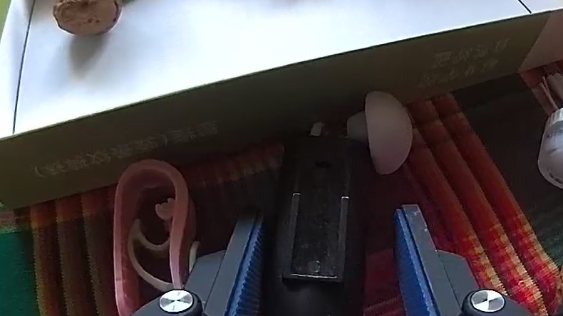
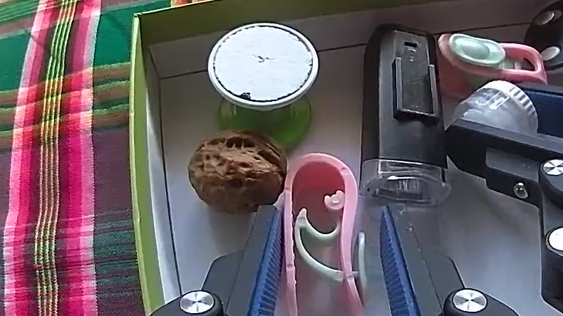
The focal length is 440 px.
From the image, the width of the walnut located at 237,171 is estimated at 30 millimetres.
